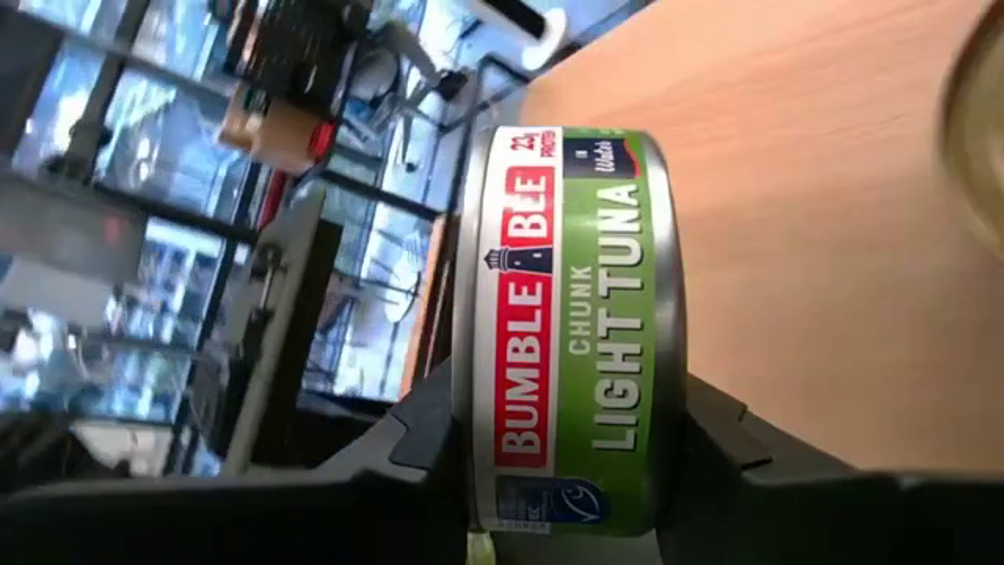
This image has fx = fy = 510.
Q1. Not the length, the width: how wide is the green-labelled round tuna tin at (x=570, y=311)? [inches]
A1. about 1.3 inches

Q2. wondering how long the green-labelled round tuna tin at (x=570, y=311) is
[inches]
A2. about 2.6 inches

Q3. distance from camera to the green-labelled round tuna tin at (x=570, y=311)? [inches]
A3. about 2.9 inches

